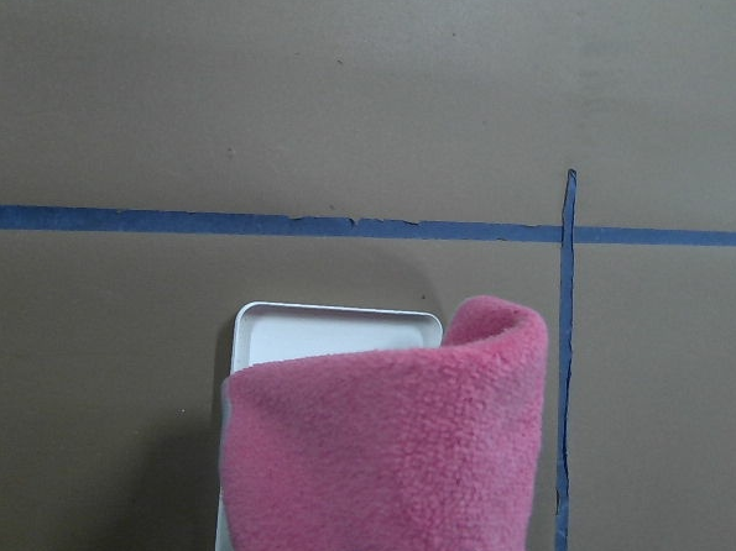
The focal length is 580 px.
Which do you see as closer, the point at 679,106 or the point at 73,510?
the point at 73,510

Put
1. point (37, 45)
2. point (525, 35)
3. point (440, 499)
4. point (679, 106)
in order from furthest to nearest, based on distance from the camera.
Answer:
1. point (679, 106)
2. point (525, 35)
3. point (37, 45)
4. point (440, 499)

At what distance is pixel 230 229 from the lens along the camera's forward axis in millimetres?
270

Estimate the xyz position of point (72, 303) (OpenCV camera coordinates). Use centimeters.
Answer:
(-12.6, 1.2, 24.7)

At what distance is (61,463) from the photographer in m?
0.25

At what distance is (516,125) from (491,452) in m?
0.22

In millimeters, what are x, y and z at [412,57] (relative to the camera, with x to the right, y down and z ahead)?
(23, -113, 300)

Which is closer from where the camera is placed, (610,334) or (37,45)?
(37,45)

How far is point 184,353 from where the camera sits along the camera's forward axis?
0.26 meters

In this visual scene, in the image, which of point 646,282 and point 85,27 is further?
point 646,282

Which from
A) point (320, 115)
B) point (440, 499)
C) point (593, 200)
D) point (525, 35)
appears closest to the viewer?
point (440, 499)

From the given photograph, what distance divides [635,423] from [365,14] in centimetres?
29.4

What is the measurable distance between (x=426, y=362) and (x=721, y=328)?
13.02 inches

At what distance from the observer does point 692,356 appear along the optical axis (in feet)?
1.25

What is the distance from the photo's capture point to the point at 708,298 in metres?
0.39

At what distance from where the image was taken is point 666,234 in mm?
370

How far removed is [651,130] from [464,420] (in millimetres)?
291

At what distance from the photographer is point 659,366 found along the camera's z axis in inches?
14.65

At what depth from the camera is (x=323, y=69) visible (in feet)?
0.93

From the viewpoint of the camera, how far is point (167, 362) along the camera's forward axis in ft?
0.86

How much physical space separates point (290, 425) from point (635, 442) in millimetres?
278

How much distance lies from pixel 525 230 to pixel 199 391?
0.20 metres

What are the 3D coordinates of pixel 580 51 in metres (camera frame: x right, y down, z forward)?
(0.125, -0.132, 0.339)
